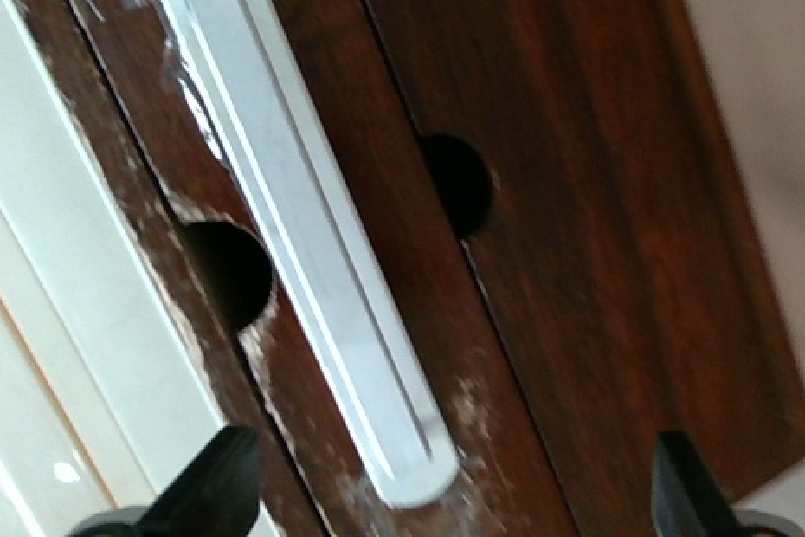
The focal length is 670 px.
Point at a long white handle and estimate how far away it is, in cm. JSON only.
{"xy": [296, 198], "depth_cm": 20.7}
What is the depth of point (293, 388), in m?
0.228
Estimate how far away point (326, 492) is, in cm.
23.5
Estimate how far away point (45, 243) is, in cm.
20.2
